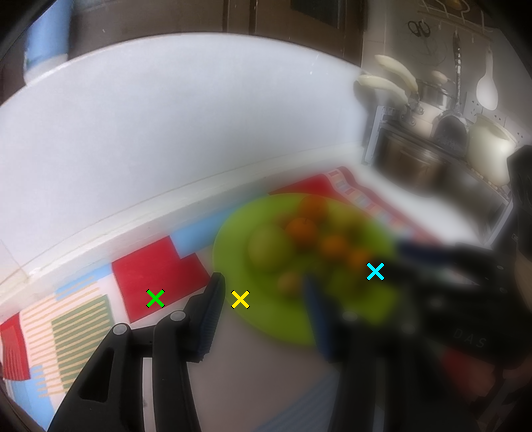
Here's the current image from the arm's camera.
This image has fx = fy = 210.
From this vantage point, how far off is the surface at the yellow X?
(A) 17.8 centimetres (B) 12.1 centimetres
(A) 17.8 centimetres
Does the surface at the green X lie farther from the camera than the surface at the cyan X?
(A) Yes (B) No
(A) Yes
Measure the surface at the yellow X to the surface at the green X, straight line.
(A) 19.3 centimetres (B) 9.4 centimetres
(B) 9.4 centimetres
